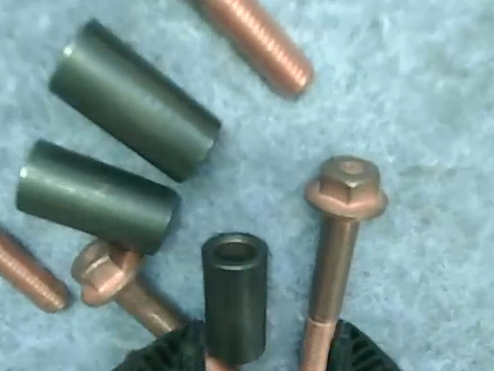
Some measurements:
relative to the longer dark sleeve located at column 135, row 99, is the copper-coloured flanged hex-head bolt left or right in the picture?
right

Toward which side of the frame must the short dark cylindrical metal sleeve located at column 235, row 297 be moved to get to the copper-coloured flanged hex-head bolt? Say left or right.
right

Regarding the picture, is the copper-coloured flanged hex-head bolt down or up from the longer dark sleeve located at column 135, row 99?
down

